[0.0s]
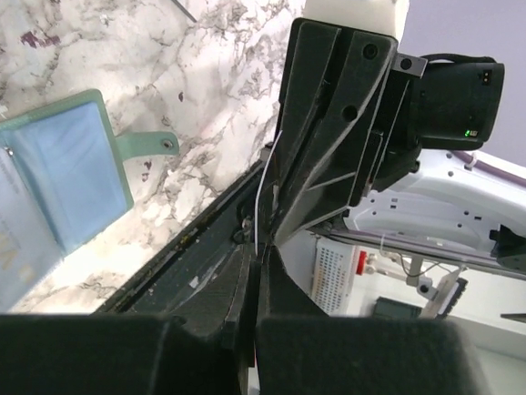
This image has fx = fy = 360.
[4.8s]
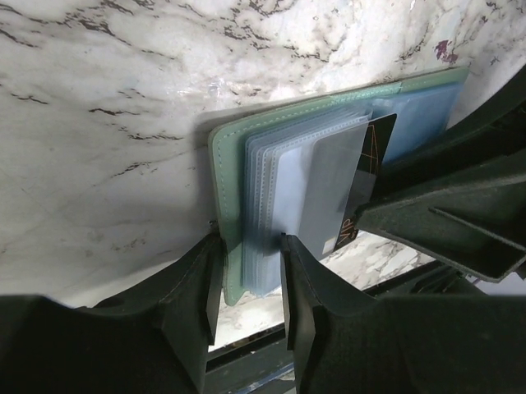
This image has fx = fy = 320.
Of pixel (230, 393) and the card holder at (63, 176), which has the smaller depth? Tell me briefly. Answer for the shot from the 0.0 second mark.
That's pixel (230, 393).
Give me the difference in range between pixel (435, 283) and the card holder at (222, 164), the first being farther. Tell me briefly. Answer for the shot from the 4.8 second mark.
Depth difference is 31.4 cm.
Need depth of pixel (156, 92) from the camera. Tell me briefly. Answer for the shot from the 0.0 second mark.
Estimated at 33.1 cm.
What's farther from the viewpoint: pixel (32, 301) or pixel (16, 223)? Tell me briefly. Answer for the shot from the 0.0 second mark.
The farther one is pixel (32, 301).
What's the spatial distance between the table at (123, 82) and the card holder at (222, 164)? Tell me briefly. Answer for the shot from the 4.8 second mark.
I'd say 4.3 cm.
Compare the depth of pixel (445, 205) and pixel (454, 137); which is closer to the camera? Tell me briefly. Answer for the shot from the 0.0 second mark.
Pixel (454, 137), I think.
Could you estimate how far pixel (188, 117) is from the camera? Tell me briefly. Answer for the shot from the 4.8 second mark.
10.9 cm, roughly.
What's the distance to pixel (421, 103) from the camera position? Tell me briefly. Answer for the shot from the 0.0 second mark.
24.6 cm from the camera.
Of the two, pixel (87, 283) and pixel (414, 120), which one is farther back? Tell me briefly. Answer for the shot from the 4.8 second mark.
That would be pixel (414, 120).
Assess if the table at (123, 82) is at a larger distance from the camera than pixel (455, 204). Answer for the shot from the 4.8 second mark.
No.
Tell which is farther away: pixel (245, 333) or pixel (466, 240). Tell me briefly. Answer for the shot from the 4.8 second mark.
I'd go with pixel (245, 333).
